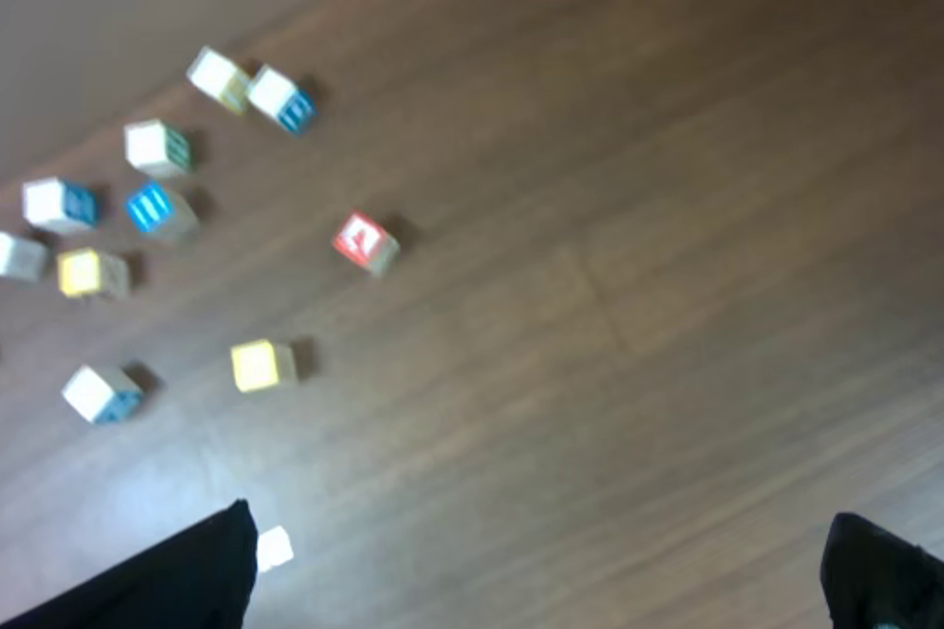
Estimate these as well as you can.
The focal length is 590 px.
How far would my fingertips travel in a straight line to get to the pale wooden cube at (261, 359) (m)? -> Around 0.382 m to the pale wooden cube at (261, 359).
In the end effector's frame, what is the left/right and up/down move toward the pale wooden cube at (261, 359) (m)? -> To line the gripper up with the pale wooden cube at (261, 359) in its own frame, it should move 0.202 m left and 0.126 m down.
